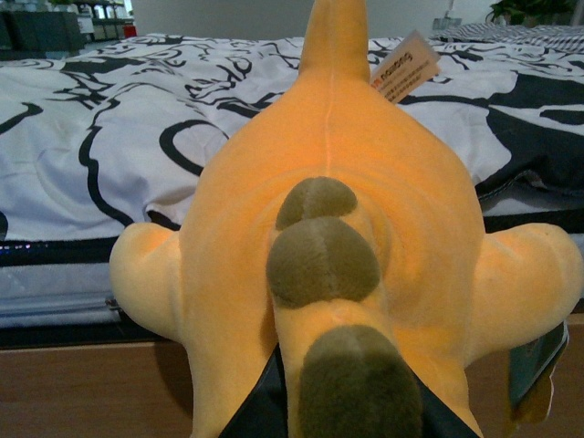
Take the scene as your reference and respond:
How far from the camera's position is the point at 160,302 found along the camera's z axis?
13.1 centimetres

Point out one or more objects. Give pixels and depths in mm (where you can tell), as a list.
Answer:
- plush toy (338, 137): 138 mm
- paper tag (403, 77)
- black-and-white duvet (110, 109): 284 mm

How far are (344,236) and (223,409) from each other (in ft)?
0.207

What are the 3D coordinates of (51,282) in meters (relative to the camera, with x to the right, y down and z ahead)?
(-0.153, 0.038, 0.229)

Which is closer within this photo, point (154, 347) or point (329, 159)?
point (329, 159)

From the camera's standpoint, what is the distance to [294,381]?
6.4 centimetres

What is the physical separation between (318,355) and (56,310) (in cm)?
24.1

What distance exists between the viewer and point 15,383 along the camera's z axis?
0.260 m

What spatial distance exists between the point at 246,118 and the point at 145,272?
7.83 inches

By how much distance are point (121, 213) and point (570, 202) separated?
301 mm

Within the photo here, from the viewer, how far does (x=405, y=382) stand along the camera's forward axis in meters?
0.061

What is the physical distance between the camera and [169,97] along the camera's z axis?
0.323 meters

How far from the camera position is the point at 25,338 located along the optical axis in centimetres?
24.7

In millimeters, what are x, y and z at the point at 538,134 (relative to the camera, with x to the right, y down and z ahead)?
(176, -63, 257)

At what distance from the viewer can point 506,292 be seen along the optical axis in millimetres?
129

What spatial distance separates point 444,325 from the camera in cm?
11.3

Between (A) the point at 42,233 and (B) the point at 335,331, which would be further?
(A) the point at 42,233

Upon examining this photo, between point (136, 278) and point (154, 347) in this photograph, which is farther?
point (154, 347)
